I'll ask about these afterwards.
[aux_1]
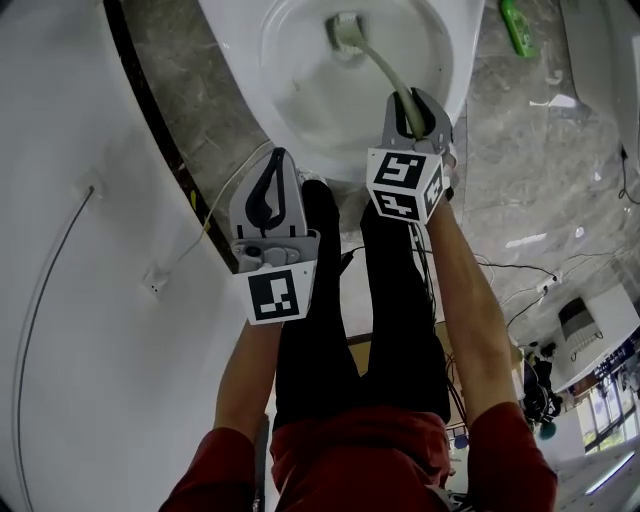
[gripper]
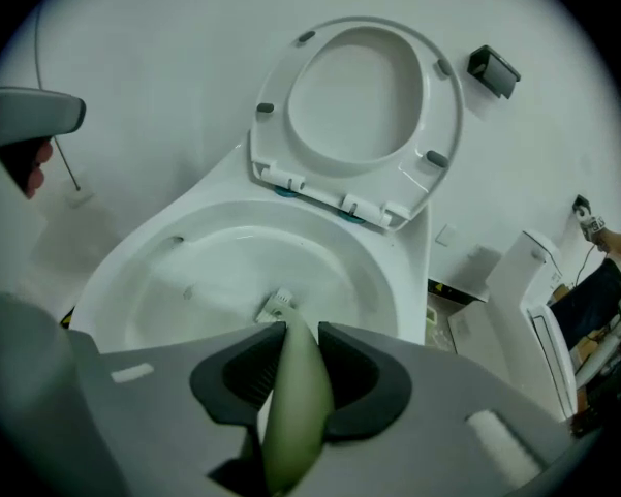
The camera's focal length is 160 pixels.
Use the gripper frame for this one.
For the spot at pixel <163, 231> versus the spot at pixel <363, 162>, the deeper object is the spot at pixel <363, 162>.
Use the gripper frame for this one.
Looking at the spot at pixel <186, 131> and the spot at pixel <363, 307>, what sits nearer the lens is the spot at pixel <363, 307>.
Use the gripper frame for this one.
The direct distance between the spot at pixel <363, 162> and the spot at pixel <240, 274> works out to 289mm.
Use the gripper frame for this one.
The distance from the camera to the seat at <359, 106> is 208mm.
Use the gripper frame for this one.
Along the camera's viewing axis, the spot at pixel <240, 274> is 277mm out.
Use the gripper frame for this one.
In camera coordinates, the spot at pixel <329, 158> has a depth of 234mm.
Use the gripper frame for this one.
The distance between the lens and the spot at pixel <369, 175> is 232mm.
